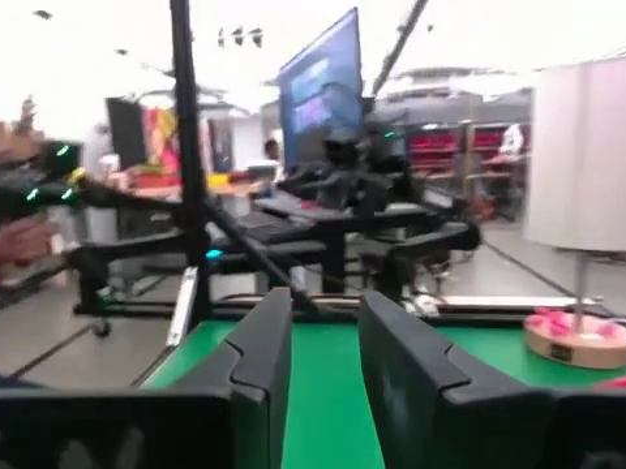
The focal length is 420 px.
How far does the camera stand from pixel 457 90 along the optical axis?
4.500 meters

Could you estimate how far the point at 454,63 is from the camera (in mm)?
4433

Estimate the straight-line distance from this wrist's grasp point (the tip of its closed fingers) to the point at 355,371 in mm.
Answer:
518

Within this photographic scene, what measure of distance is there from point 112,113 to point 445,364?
340.6 cm

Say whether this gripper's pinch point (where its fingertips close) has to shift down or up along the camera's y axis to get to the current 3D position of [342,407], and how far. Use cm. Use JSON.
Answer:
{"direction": "down", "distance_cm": 18.8}

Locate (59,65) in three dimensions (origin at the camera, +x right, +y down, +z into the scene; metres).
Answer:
(-2.332, -1.553, 3.704)

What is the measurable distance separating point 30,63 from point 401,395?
180.47 inches

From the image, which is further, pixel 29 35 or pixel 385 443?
pixel 29 35

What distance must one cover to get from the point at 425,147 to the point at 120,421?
4.813 meters

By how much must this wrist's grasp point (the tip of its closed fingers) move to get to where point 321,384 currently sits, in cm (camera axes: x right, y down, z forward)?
(0.8, 18.0, 45.0)

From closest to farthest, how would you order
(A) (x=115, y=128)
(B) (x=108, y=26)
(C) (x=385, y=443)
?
1. (C) (x=385, y=443)
2. (A) (x=115, y=128)
3. (B) (x=108, y=26)

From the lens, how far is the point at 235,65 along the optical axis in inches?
164.17

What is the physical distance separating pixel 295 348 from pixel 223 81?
158.14 inches

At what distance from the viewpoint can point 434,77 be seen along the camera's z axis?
4.486 metres

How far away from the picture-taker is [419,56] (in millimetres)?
4448

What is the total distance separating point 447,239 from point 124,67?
418.7cm

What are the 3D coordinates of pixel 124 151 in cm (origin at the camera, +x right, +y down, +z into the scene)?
(-138.8, -60.9, 301.4)

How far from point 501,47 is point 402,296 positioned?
437.7cm

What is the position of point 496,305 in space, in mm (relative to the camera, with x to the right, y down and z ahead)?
(333, 130, 797)

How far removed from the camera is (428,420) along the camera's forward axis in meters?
0.068

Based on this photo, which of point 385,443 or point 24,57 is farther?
point 24,57

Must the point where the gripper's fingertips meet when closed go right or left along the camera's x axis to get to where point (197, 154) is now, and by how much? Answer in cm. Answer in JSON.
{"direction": "left", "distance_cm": 20.8}

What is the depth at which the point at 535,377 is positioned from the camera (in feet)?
1.920

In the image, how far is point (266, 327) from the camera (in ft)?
0.262

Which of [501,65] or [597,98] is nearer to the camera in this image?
[597,98]

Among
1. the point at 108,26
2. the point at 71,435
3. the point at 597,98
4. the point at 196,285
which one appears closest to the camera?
the point at 71,435

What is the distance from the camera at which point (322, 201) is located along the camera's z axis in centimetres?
65.8
